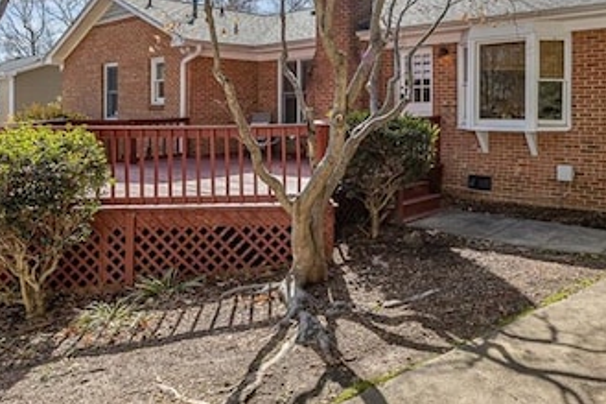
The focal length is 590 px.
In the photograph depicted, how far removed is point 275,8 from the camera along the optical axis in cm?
2534

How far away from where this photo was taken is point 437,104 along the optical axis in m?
10.1

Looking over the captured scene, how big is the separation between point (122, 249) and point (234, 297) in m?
1.56

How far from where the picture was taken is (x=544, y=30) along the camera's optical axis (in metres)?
8.17

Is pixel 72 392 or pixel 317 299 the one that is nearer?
pixel 72 392

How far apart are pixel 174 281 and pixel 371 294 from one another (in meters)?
2.24

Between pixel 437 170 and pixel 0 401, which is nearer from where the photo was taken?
pixel 0 401

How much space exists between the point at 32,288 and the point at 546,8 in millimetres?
7283

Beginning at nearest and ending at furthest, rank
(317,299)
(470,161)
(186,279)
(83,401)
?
1. (83,401)
2. (317,299)
3. (186,279)
4. (470,161)

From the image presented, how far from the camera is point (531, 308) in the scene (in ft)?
16.0

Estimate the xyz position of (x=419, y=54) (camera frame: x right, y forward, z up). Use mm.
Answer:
(2159, 10469, 2732)

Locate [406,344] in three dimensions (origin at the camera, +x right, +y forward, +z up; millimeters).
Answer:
(777, 4415, -1025)

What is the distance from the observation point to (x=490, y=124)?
8894 mm

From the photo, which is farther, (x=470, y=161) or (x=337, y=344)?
(x=470, y=161)

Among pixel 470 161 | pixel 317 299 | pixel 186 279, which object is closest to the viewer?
pixel 317 299

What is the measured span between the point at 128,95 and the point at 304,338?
1321 cm

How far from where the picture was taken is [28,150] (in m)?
5.88

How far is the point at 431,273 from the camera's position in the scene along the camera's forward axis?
608 cm

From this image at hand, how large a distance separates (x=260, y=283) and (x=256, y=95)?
28.9 feet

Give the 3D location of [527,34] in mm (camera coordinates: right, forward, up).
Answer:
(3382, 8240, 2511)

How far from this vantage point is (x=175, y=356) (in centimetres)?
476

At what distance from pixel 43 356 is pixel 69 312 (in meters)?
1.08

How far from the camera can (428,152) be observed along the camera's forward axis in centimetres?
771
